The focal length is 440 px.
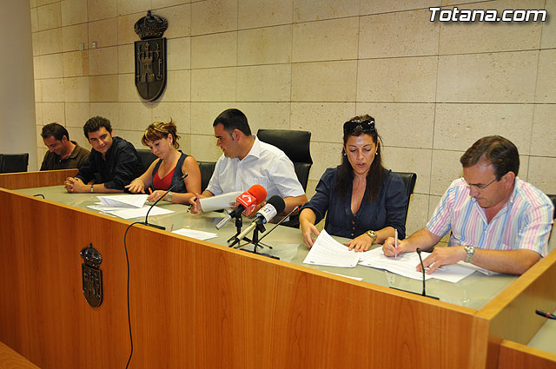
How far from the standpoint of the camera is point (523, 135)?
3.02 m

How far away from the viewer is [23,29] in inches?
254

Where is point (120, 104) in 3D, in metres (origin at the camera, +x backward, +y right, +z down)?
(-5.72, -2.03, -1.03)

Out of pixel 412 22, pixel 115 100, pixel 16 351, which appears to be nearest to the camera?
pixel 16 351

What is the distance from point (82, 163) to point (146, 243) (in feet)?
8.93

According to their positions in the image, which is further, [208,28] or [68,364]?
[208,28]

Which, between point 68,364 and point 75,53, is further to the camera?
point 75,53

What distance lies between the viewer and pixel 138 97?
5.50 m

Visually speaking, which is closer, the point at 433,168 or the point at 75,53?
the point at 433,168

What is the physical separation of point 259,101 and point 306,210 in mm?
2333

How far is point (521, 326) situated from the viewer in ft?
3.72

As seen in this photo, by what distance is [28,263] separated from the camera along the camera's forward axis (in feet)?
7.89

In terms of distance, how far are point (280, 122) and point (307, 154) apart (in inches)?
50.4

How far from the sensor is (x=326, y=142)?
156 inches

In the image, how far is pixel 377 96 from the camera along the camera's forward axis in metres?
3.60

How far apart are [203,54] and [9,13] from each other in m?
3.51

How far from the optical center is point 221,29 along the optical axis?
4.59 meters

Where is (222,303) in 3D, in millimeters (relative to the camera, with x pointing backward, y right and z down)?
(-1467, -182, 393)

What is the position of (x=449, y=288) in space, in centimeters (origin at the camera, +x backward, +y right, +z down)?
(-135, 52, 32)

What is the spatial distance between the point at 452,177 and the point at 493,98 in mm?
625

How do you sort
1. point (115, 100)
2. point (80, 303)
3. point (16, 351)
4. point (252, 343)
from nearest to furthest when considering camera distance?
1. point (252, 343)
2. point (80, 303)
3. point (16, 351)
4. point (115, 100)

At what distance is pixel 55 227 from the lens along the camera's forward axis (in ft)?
7.22

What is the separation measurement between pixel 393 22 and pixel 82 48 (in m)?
4.59
